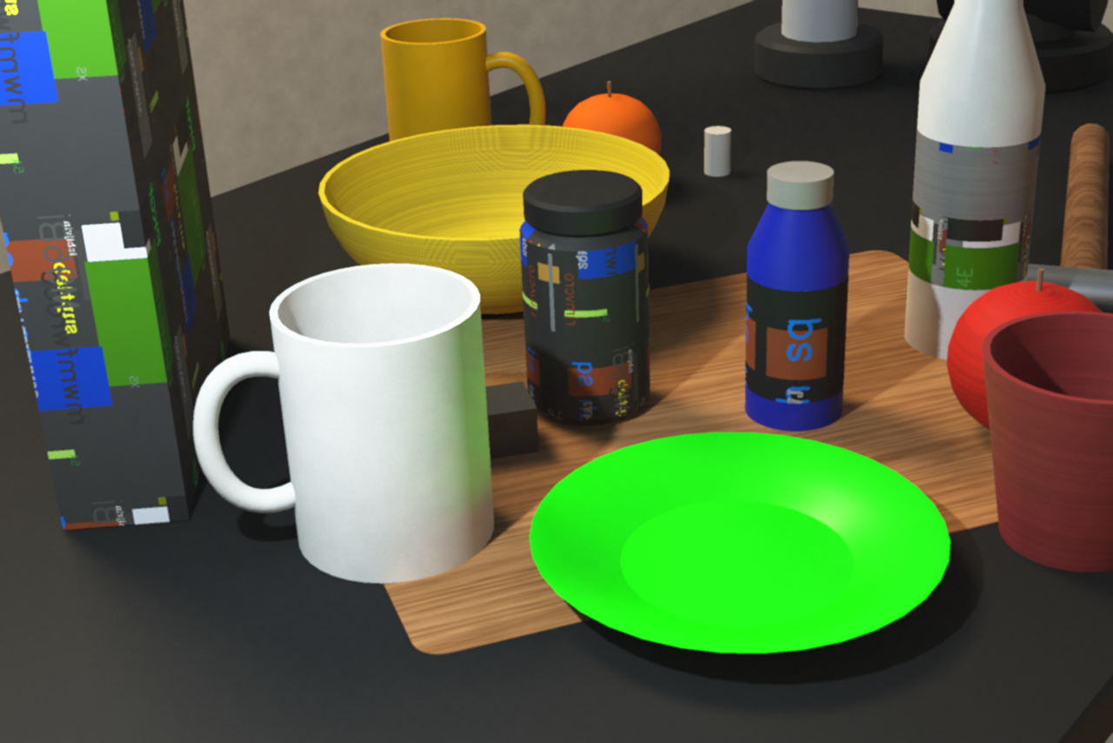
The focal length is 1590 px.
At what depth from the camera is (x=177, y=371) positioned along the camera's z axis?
70.5cm

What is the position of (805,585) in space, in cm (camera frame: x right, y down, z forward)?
(9.9, 8.5, 63.5)

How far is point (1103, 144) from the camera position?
1.06m

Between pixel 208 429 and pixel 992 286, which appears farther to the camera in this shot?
pixel 992 286

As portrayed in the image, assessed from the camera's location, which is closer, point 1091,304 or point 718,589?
point 718,589

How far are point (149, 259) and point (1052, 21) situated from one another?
2.751 ft

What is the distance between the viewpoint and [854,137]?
116.5cm

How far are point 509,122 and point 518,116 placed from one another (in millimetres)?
17

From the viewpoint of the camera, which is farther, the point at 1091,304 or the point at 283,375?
the point at 1091,304

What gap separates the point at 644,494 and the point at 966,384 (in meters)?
0.16

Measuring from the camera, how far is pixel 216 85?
3.45 metres

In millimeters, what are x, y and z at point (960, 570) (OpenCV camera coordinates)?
(164, 81, 649)

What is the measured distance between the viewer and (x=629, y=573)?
2.124 ft

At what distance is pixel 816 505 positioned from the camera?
2.249 feet

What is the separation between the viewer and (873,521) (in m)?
0.67

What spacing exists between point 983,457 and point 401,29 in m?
0.51

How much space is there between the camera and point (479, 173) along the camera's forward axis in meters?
1.00
